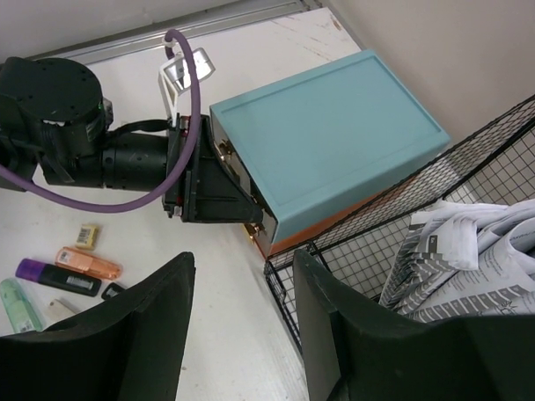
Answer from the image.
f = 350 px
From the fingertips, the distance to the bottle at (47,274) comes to 389 mm.
